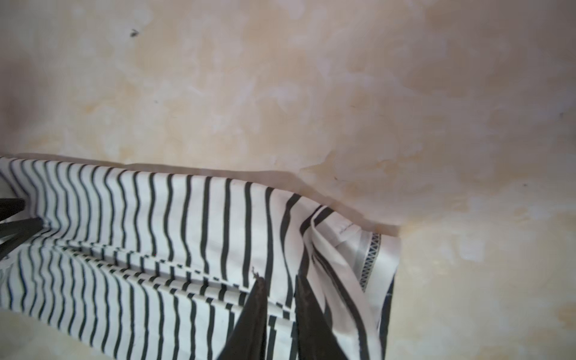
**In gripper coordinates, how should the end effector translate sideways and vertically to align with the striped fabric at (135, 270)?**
Left by 14.6 centimeters; down by 8.9 centimeters

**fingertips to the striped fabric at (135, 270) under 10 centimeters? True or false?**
False

